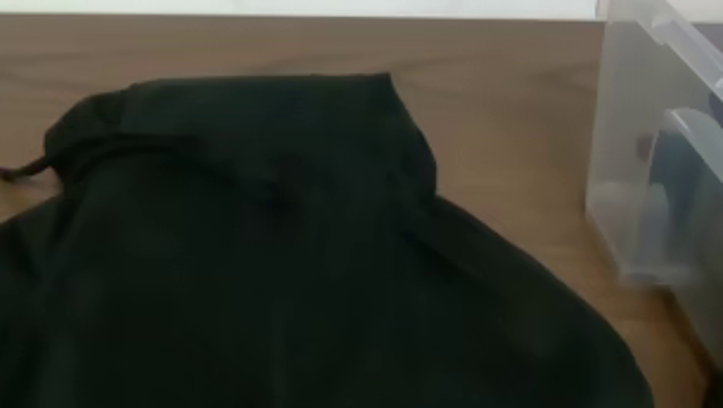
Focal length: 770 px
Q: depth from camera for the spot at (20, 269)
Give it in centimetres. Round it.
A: 32 cm
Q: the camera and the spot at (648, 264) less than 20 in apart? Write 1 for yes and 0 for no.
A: 1
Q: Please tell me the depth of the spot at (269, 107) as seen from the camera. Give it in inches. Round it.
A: 16 in
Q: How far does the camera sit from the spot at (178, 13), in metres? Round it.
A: 0.58 m
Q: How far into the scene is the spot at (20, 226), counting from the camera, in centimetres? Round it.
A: 34 cm
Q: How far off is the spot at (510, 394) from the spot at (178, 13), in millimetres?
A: 409 mm
